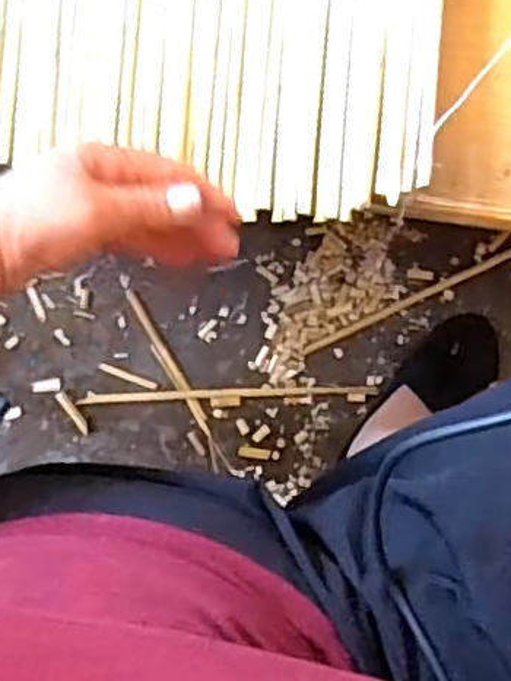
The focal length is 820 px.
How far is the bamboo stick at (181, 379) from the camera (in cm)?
75.0
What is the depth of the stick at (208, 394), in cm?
74.4
